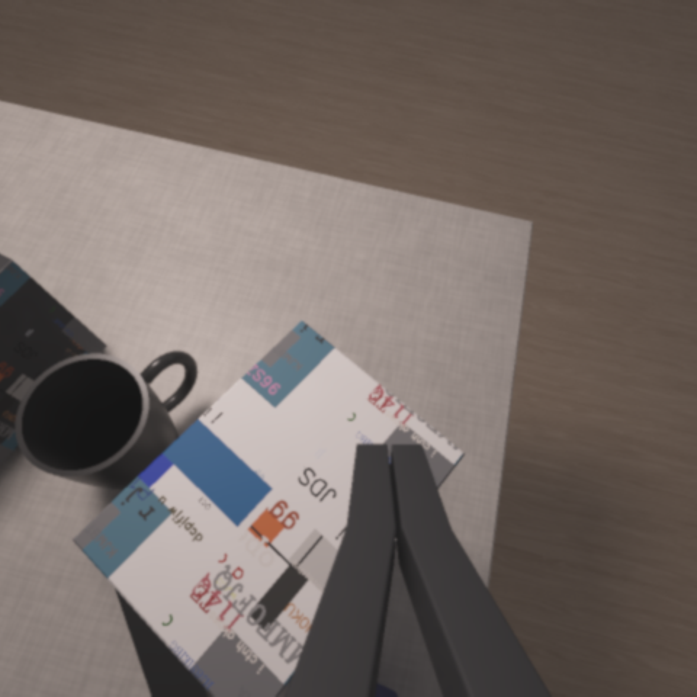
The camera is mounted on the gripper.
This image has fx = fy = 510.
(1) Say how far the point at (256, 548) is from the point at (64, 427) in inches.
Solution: approx. 9.6 in
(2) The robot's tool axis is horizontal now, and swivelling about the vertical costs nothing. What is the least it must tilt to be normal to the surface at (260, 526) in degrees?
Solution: approx. 90°
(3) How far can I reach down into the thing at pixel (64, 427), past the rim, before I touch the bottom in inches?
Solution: approx. 3.8 in
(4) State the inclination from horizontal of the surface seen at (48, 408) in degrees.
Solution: approx. 88°
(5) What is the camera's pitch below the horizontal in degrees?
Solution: approx. 66°
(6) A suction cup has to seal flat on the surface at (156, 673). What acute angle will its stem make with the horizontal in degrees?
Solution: approx. 90°
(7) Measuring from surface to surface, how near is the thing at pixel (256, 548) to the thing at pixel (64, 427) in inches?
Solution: approx. 2.3 in
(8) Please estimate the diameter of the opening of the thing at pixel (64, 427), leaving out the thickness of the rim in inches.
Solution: approx. 2.9 in
